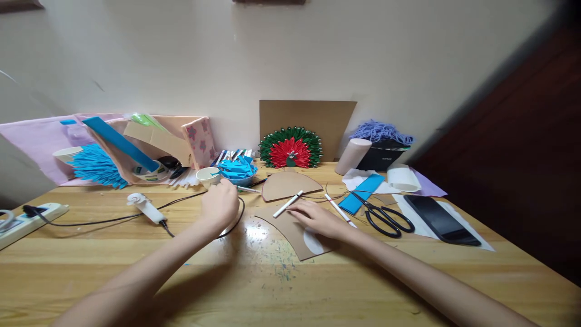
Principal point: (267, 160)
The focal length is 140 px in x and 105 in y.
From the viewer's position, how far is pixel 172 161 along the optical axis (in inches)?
20.85

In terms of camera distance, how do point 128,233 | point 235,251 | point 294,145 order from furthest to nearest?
point 294,145
point 128,233
point 235,251

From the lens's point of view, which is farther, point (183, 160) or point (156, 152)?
point (156, 152)

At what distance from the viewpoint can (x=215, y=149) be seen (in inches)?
23.50

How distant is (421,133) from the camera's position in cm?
62.6

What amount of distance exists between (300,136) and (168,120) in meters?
0.472

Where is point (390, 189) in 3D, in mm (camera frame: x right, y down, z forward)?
(394, 122, 460)

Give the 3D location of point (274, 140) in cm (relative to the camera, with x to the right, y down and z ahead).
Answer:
(2.5, -10.2, 53.0)

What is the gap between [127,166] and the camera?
1.467ft

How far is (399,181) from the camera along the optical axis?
0.473 meters

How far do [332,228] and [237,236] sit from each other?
205mm

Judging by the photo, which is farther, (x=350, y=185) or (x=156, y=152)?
(x=156, y=152)

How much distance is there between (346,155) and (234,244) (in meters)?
0.452

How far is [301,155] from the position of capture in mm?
545

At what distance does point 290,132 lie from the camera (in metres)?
0.517

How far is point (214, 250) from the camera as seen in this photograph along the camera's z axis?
29.2 cm

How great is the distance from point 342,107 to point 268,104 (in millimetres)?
242

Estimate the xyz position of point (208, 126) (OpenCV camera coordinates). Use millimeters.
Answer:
(-208, -159, 505)

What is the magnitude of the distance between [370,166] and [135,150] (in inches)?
37.24

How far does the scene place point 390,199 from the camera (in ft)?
1.397

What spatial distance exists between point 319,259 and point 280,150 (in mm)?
406

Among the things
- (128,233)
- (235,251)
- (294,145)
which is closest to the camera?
(235,251)

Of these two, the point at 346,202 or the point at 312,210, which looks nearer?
the point at 312,210
